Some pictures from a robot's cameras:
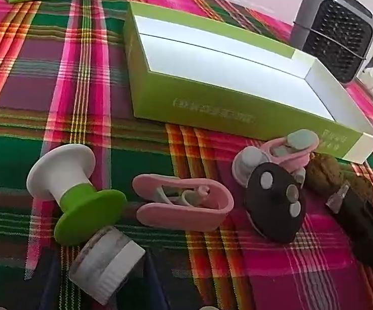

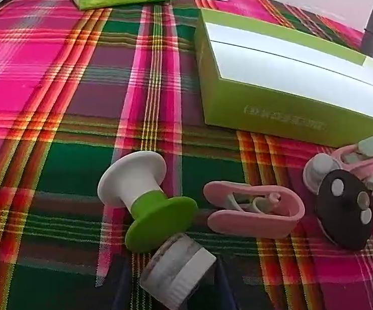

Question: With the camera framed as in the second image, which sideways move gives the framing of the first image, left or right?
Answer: Right

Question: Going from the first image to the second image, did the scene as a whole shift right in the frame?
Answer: Yes

